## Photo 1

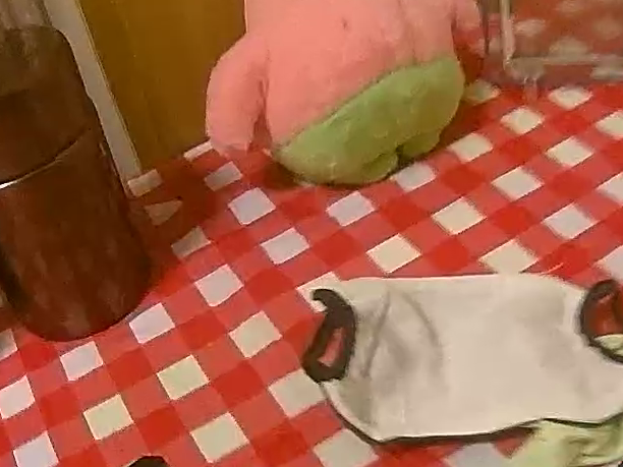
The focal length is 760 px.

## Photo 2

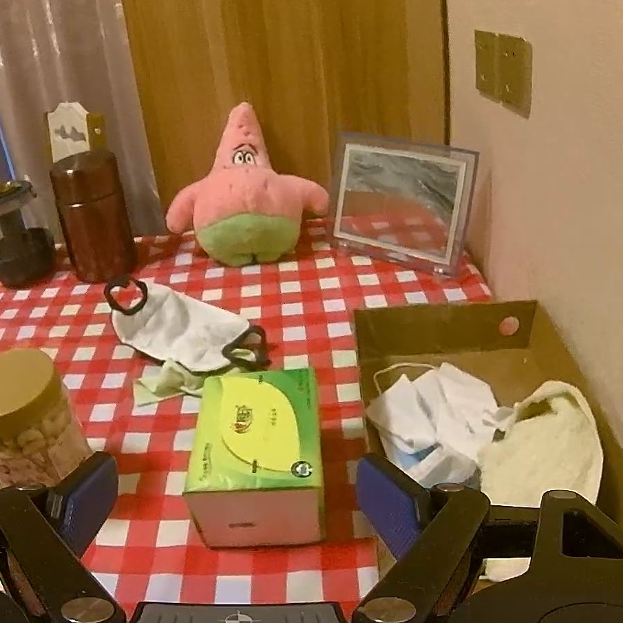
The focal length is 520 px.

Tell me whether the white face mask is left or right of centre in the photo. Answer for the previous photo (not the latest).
Right.
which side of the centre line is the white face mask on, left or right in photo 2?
Left.
